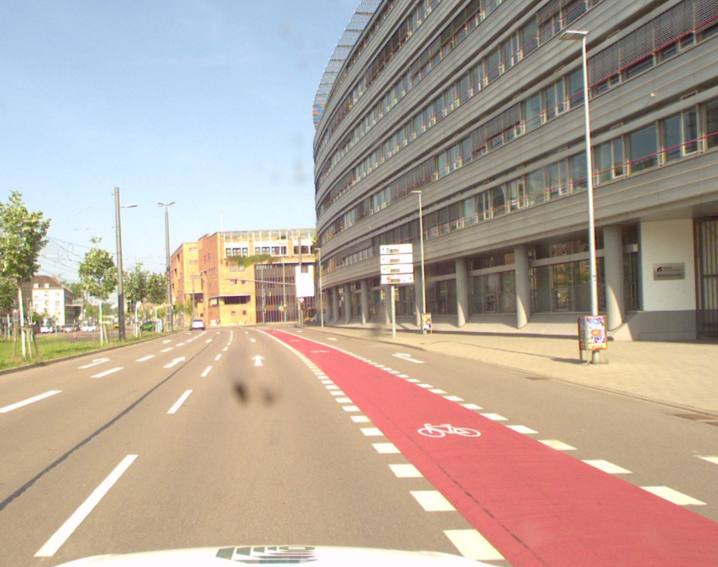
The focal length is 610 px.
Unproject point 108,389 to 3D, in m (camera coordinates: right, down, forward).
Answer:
(-5.37, 2.22, 12.09)

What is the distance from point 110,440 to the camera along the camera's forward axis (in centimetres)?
698

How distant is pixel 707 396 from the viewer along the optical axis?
11.1m

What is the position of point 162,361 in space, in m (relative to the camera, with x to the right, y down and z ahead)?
(-6.81, 2.62, 19.70)

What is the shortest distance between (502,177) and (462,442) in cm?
2477

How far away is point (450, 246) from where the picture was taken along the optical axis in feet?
117

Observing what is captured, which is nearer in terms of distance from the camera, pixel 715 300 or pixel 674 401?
pixel 674 401

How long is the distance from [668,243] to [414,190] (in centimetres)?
1687

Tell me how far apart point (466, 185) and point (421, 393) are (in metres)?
23.5

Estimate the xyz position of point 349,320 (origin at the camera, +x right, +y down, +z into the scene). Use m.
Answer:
(-1.34, 3.58, 58.48)

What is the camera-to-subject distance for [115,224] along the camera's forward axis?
1410 inches

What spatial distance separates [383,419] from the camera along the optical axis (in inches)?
343

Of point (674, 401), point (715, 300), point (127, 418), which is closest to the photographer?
point (127, 418)

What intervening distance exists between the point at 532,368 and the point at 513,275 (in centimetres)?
1586

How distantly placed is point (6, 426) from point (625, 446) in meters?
7.92

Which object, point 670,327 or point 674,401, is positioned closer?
point 674,401

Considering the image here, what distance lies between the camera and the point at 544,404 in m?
10.5

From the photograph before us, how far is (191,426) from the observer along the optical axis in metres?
7.96

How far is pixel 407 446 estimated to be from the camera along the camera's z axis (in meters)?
7.00

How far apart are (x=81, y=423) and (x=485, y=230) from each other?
2646 cm

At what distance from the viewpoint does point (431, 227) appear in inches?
1542

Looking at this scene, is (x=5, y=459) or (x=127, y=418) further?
(x=127, y=418)

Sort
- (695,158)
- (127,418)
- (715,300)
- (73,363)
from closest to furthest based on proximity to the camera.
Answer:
(127,418)
(73,363)
(695,158)
(715,300)
